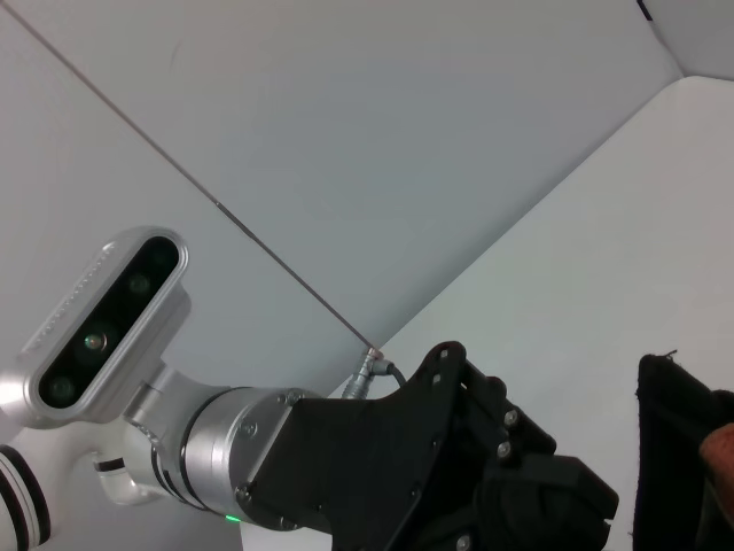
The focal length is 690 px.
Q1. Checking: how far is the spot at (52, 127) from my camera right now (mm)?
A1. 554 mm

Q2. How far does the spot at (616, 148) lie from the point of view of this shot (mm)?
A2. 655 mm

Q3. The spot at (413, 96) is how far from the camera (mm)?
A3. 623 mm

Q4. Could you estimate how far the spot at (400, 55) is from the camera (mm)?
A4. 606 mm

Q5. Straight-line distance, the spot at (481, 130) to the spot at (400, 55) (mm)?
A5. 106 mm

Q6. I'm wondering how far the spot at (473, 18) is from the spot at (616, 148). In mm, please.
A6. 181 mm

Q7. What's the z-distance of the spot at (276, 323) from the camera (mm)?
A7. 675 mm

